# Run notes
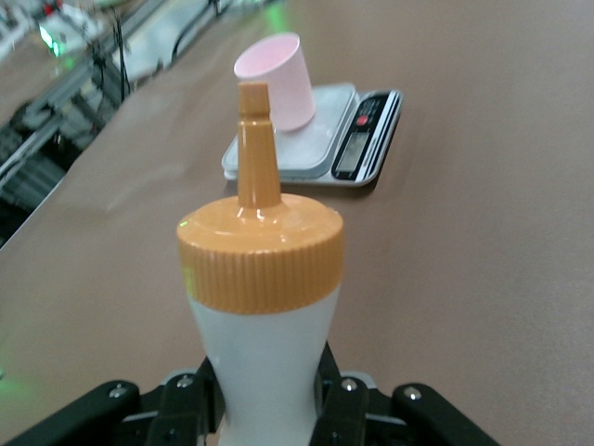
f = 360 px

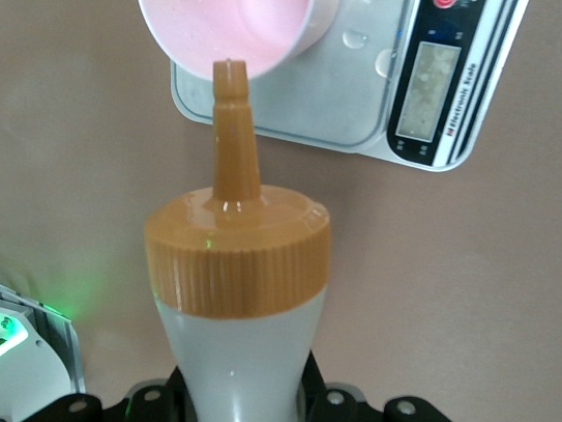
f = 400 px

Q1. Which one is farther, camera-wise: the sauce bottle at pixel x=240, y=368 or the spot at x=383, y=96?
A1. The spot at x=383, y=96

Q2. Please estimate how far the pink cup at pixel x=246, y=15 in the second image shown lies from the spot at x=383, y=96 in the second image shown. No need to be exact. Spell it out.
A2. Eighty-nine millimetres

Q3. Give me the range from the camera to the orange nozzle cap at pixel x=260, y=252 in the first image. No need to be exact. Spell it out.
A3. Eighty-nine millimetres

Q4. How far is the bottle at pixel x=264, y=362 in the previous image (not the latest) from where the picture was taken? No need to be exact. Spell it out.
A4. One hundred seven millimetres

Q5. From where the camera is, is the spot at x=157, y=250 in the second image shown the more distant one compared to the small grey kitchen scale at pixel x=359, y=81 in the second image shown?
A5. No

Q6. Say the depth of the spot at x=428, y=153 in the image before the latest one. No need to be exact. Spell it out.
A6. Three hundred seventy-four millimetres

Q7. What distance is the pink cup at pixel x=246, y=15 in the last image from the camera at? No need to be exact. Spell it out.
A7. Two hundred twenty-two millimetres

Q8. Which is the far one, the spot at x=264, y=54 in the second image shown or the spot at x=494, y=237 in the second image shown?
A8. The spot at x=494, y=237 in the second image shown

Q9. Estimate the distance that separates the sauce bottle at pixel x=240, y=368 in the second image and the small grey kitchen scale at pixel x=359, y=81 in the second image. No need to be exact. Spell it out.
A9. One hundred seventy-nine millimetres

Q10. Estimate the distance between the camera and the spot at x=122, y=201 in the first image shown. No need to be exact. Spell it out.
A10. Five hundred fifty-two millimetres

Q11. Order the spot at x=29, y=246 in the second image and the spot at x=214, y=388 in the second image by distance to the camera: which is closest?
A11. The spot at x=214, y=388 in the second image

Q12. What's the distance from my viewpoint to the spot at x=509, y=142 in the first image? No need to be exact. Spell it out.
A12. Three hundred forty-four millimetres

